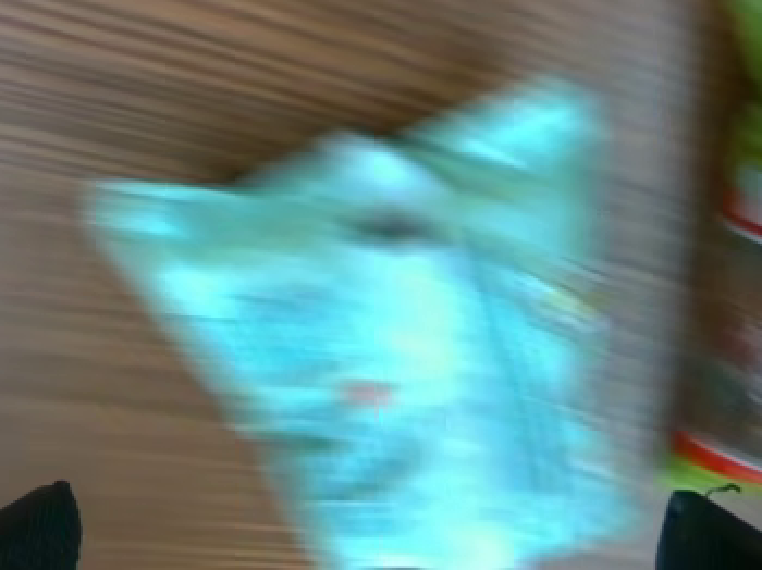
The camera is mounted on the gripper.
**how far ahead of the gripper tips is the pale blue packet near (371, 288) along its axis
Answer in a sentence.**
The axial distance from the jaws to the pale blue packet near (371, 288) is 0.066 metres.

